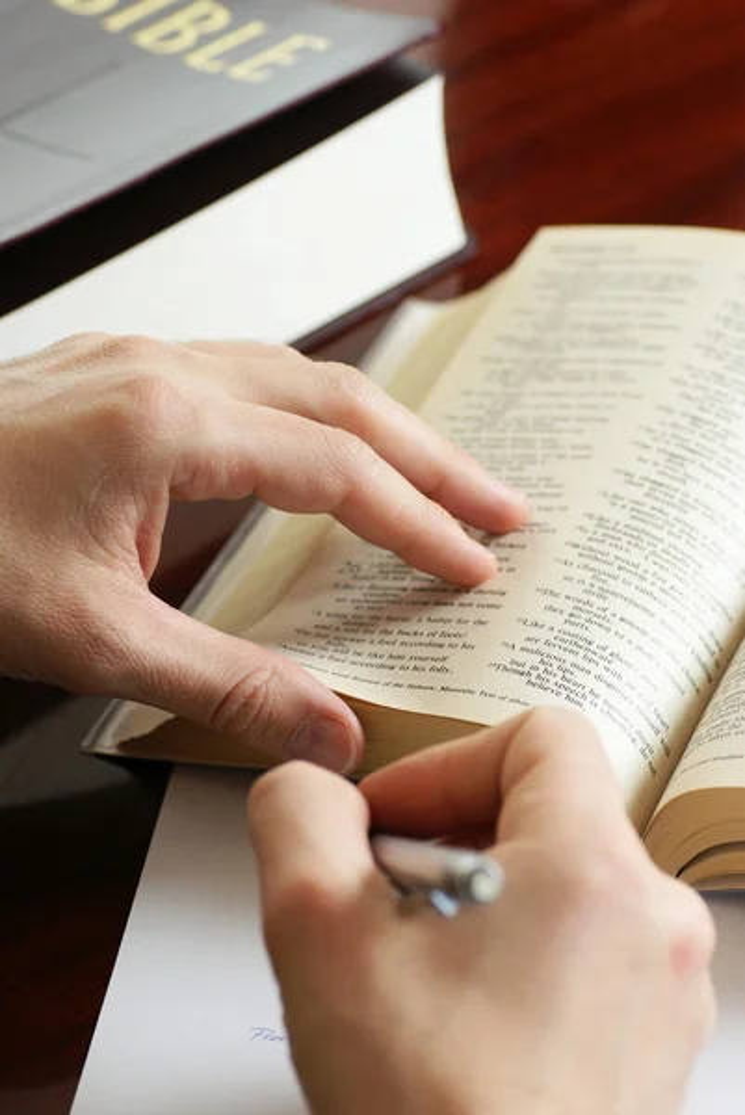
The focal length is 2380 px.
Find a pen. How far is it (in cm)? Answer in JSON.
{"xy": [439, 872], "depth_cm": 57.6}
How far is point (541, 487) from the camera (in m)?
0.851
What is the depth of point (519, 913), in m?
0.587
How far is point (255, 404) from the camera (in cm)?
83.9
